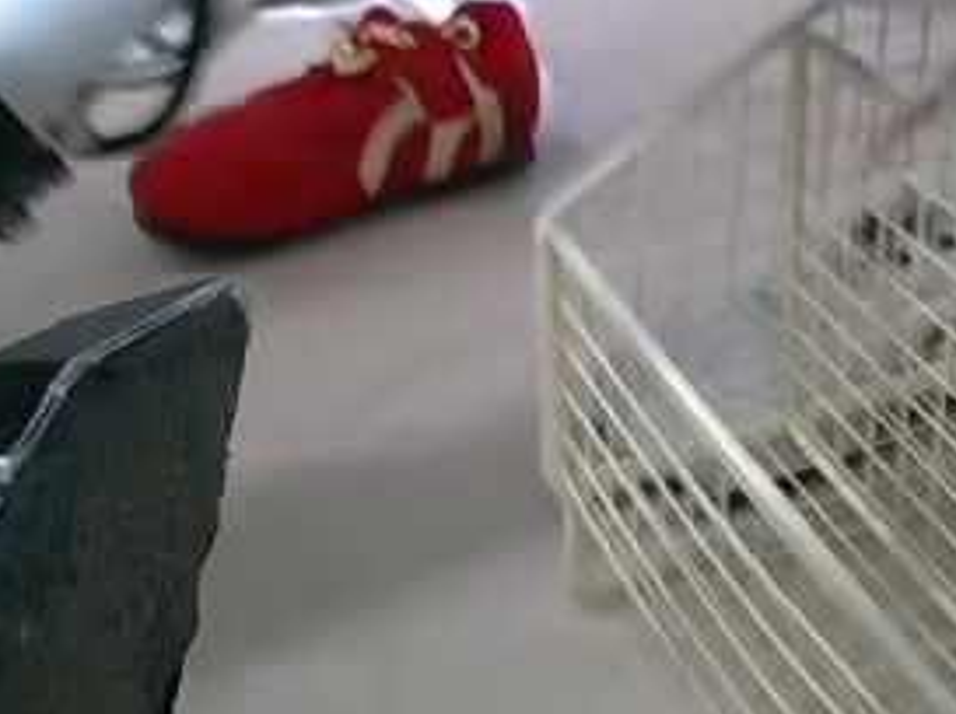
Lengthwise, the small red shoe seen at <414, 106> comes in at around 14.9 centimeters.
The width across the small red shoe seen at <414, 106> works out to 5.5 centimeters.
